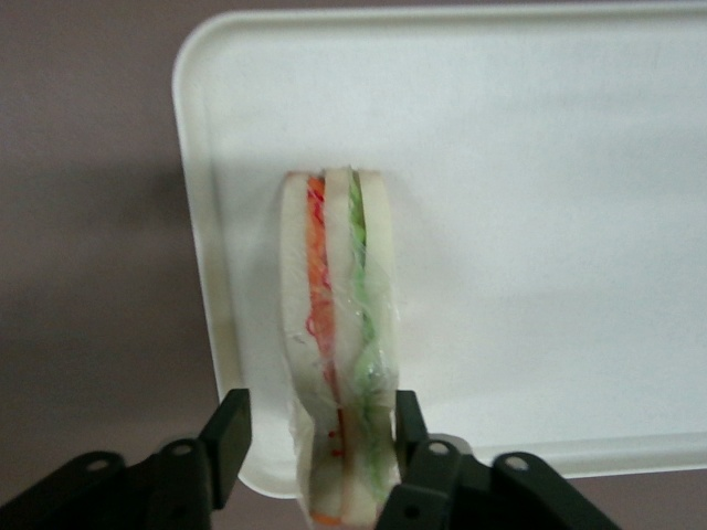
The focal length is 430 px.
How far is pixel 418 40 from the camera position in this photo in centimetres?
19.9

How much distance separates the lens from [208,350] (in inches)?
9.61

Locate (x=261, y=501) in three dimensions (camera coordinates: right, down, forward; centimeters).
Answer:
(-6.2, 15.1, 27.9)

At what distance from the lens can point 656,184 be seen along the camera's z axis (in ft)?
0.742

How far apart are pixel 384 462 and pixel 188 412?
0.512ft

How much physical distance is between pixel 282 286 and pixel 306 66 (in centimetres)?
11.0

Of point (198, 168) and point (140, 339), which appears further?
point (140, 339)

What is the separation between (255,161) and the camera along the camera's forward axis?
0.692 feet

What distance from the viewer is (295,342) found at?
0.486ft

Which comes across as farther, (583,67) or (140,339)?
(140,339)

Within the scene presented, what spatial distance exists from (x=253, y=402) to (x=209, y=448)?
13.7 cm

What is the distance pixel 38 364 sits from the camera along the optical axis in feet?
0.793

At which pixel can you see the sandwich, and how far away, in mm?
[337, 276], 154 mm

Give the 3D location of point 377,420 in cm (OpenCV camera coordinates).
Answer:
(0.7, 5.1, 14.6)

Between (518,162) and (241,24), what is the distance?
149 mm

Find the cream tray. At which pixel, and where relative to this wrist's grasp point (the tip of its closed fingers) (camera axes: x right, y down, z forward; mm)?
(531,222), offset (106, -78, 65)

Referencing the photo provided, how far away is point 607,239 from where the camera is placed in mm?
234

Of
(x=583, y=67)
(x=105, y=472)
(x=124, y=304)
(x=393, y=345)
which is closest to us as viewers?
(x=105, y=472)

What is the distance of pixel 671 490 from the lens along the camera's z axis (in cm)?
29.3
